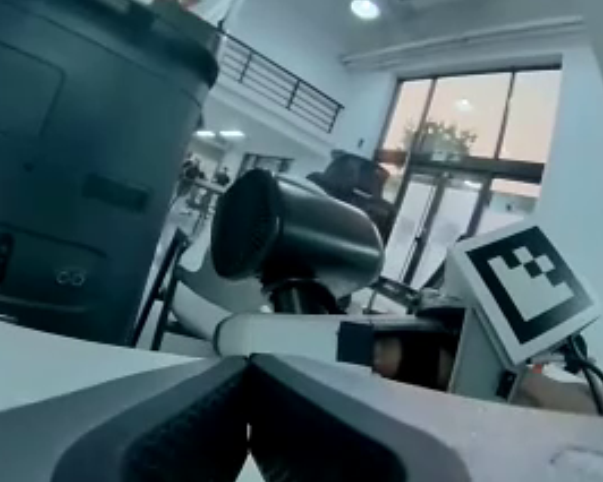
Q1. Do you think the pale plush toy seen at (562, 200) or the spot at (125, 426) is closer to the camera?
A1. I can't tell, because I don't see any pale plush toy.

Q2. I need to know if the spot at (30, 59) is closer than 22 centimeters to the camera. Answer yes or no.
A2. no

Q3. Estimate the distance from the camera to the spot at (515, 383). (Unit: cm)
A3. The distance between the camera and the spot at (515, 383) comes out to 14.5 centimeters.

